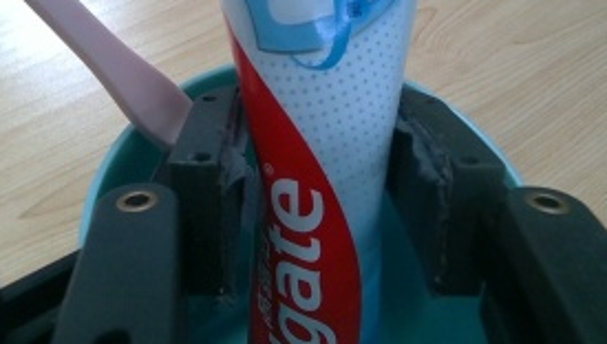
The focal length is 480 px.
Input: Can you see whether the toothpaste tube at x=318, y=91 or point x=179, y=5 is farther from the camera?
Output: Point x=179, y=5
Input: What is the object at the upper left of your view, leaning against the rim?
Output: It is a pale pink, smooth handle of some kind of utensil.
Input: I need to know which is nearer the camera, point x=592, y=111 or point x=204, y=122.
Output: Point x=204, y=122
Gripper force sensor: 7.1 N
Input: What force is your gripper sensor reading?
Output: 7.1 N
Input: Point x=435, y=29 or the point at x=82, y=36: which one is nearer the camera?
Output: The point at x=82, y=36
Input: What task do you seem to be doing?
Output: Putting toothpaste in or taking it out of a teal container
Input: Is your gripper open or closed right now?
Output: Partly open, with an item between the fingers
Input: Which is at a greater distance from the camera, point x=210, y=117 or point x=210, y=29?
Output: Point x=210, y=29
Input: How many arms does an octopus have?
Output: An octopus has eight arms.
